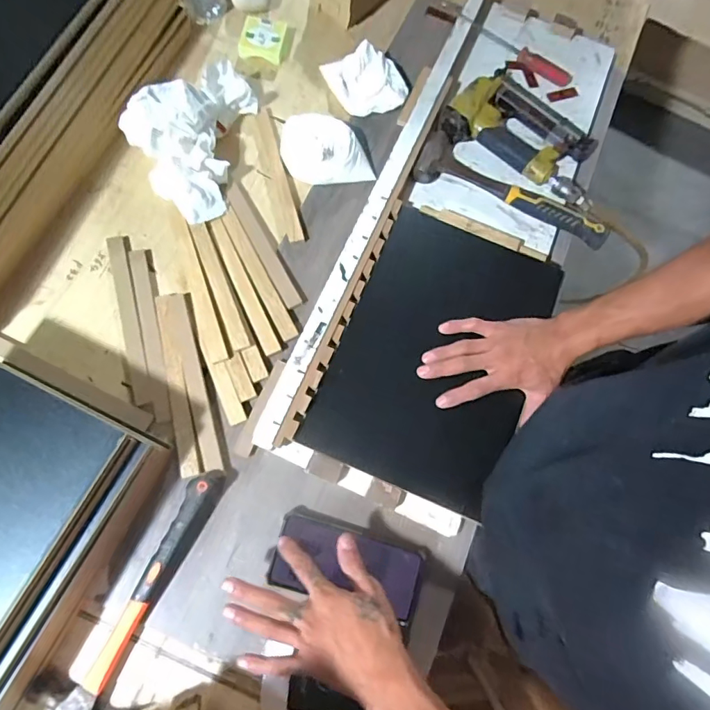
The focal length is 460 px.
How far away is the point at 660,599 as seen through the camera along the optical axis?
22.0 centimetres

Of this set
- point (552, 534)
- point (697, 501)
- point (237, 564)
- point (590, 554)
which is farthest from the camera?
point (237, 564)

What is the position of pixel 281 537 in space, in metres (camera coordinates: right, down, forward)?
(-0.078, 0.193, 0.486)

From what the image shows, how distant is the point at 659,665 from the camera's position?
225 millimetres

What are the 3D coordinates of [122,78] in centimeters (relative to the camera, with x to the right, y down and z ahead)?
(-37.9, -45.1, 74.8)

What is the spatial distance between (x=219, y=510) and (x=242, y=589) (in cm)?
9.8

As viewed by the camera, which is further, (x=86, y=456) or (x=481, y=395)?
(x=481, y=395)

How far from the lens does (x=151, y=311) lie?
579 millimetres

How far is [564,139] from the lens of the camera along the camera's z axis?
2.157 feet

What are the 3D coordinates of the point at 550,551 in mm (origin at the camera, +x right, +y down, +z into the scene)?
(135, 136, 316)

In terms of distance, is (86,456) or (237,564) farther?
(237,564)

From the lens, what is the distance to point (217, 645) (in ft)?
1.58

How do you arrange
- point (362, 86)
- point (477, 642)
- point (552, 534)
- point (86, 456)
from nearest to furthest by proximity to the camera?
point (552, 534) → point (86, 456) → point (362, 86) → point (477, 642)

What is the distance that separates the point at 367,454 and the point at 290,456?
0.09m

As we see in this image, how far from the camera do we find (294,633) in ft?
1.40

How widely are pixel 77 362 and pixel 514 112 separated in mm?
684

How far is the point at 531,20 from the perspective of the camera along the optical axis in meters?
0.73

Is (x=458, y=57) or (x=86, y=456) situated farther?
(x=458, y=57)

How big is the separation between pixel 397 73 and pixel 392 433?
53.6 cm

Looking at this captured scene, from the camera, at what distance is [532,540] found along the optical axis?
1.121ft

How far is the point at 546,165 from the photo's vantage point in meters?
0.63

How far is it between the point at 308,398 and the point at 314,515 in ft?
0.44

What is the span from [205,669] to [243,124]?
69.2 cm
